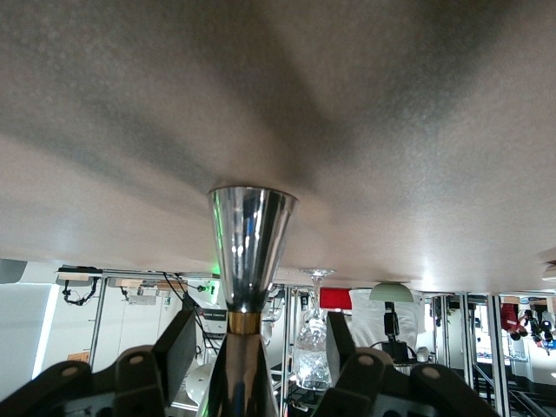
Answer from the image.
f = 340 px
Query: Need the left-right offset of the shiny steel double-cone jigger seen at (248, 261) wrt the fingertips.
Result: 0.2 centimetres to the left.
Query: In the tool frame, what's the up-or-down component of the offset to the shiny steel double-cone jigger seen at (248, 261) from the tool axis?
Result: 4.6 centimetres up.
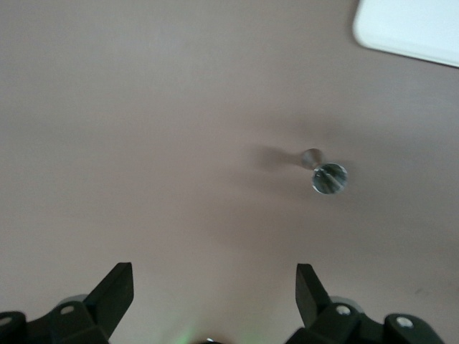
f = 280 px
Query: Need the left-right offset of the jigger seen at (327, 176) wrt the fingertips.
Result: 14.6 centimetres to the right.
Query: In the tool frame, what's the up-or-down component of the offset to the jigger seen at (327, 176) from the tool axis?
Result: 4.0 centimetres up.
